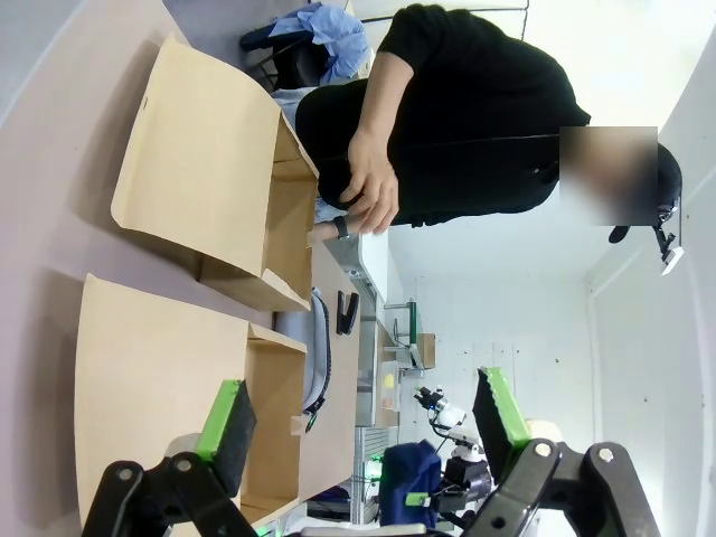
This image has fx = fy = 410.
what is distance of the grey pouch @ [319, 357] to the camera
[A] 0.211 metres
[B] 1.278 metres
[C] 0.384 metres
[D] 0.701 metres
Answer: D
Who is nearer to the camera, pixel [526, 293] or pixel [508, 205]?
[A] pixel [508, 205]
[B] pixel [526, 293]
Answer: A
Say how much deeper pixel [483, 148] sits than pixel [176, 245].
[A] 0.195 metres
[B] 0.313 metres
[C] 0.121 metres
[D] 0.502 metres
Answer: B
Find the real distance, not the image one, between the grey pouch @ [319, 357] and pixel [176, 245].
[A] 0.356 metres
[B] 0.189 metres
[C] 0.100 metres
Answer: A
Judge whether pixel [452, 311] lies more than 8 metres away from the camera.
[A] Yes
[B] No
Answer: B
